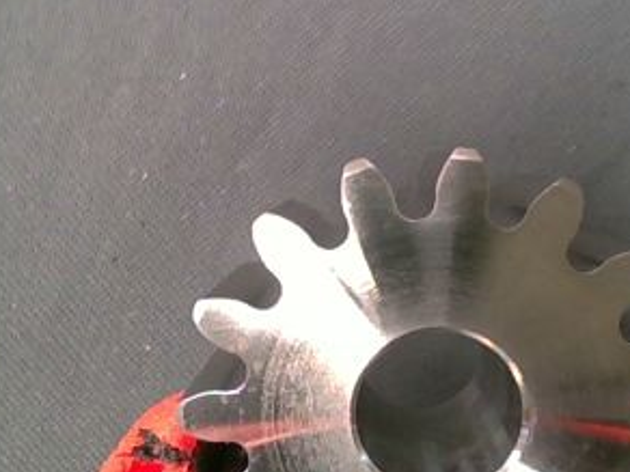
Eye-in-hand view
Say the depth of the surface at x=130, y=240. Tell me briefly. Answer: The camera sees the surface at x=130, y=240 at a depth of 13.3 cm.
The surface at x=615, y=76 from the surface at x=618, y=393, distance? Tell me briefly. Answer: The distance of the surface at x=615, y=76 from the surface at x=618, y=393 is about 6.5 cm.
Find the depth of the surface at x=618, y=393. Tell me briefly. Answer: The surface at x=618, y=393 has a depth from the camera of 7.6 cm.
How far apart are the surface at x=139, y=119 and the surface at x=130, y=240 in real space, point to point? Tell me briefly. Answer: Going straight from the surface at x=139, y=119 to the surface at x=130, y=240 covers 1.9 cm.
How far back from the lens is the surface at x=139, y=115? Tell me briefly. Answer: From where the picture was taken, the surface at x=139, y=115 is about 12.9 cm away.
